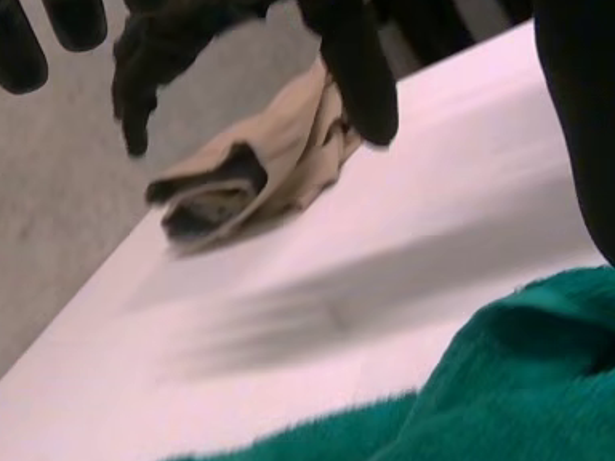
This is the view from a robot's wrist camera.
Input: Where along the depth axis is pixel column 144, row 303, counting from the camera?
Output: 63.4 centimetres.
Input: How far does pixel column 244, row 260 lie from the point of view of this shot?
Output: 57.6 centimetres.
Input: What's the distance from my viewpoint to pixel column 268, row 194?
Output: 57.0 centimetres.
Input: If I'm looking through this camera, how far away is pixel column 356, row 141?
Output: 64.1 centimetres.
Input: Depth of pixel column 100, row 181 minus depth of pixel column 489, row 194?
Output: 48.4 centimetres.
